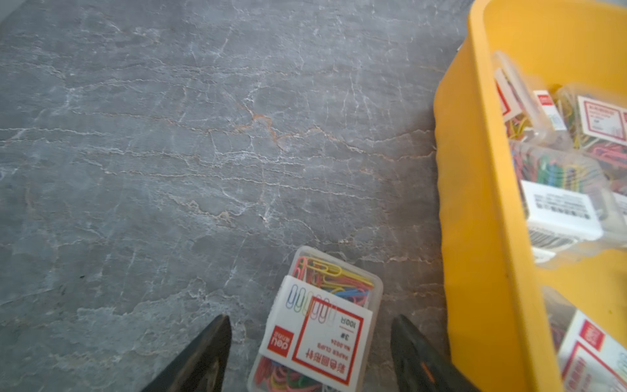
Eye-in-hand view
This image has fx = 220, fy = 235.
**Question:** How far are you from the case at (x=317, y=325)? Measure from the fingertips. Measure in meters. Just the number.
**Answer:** 0.017

